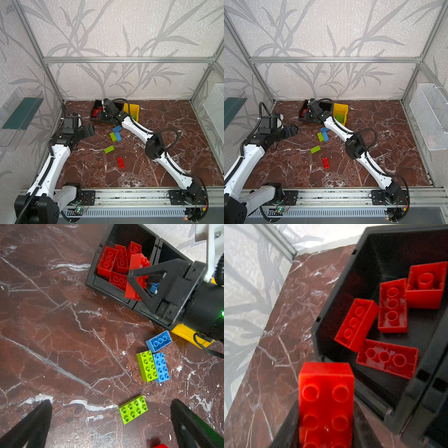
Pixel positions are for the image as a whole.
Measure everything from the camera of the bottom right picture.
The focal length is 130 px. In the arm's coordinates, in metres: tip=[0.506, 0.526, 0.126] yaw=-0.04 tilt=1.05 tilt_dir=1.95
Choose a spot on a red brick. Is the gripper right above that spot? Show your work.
Red brick: at (325, 396)
Spot straight below the gripper: (363, 403)
Gap right in the picture ≈ 0.015 m (as if seen from straight overhead; perspective puts the point's pixel left of the landing spot)
Gap up in the picture ≈ 0.006 m
Picture right, in the arm's axes = (cos(yaw), sin(yaw)) = (cos(-0.04), sin(-0.04)) = (0.999, -0.040)
Picture up, in the arm's axes = (-sin(yaw), cos(yaw)) = (0.040, 0.999)
Move = gap right · picture right + gap up · picture up = 0.015 · (0.999, -0.040) + 0.006 · (0.040, 0.999) = (0.015, 0.005) m
Goal = tip + move = (0.506, 0.526) + (0.015, 0.005) = (0.521, 0.531) m
Length of the move = √(0.015² + 0.005²) = 0.016 m
Lined up (within 0.02 m)? 0.016 < 0.02, so yes
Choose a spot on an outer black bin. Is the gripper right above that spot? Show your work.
Outer black bin: at (416, 243)
Spot straight below the gripper: (363, 403)
Gap right in the picture ≈ 0.088 m
Gap up in the picture ≈ 0.141 m
Picture right, in the arm's axes = (cos(yaw), sin(yaw)) = (cos(-0.04), sin(-0.04)) = (0.999, -0.040)
Picture up, in the arm's axes = (-sin(yaw), cos(yaw)) = (0.040, 0.999)
Move = gap right · picture right + gap up · picture up = 0.088 · (0.999, -0.040) + 0.141 · (0.040, 0.999) = (0.094, 0.137) m
Goal = tip + move = (0.506, 0.526) + (0.094, 0.137) = (0.600, 0.663) m
Length of the move = √(0.094² + 0.137²) = 0.166 m
Lined up (within 0.02 m)? 0.166 ≥ 0.02, so no
